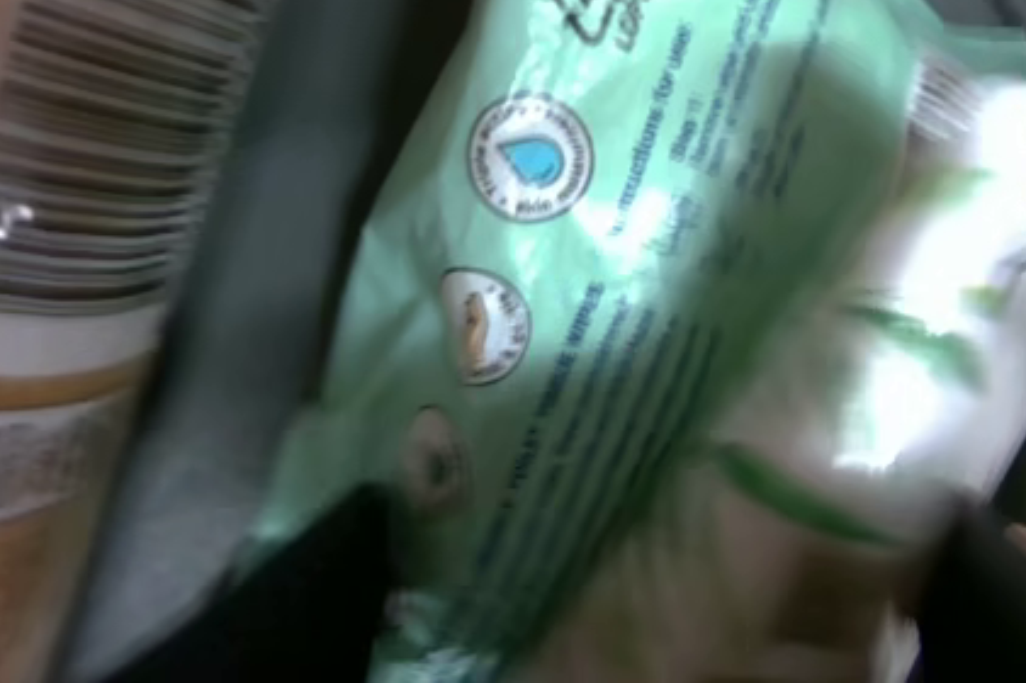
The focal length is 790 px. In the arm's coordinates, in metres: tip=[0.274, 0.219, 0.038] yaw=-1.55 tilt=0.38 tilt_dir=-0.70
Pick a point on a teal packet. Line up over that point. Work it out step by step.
Teal packet: at (645, 173)
Spot straight below the gripper: (626, 527)
Gap right in the image ≈ -0.001 m
Gap up in the image ≈ 0.043 m
Image right, in the arm's axes = (cos(yaw), sin(yaw)) = (cos(-1.55), sin(-1.55)) = (0.021, -1.000)
Image up, in the arm's axes = (-sin(yaw), cos(yaw)) = (1.000, 0.021)
Move = gap right × image right + gap up × image up = -0.001 × (0.021, -1.000) + 0.043 × (1.000, 0.021) = (0.043, 0.002) m
Target = tip + move = (0.274, 0.219) + (0.043, 0.002) = (0.317, 0.221) m
Distance to move = √(0.043² + 0.002²) = 0.043 m
Lined up before moving (within 0.02 m)? 0.043 ≥ 0.02, so no
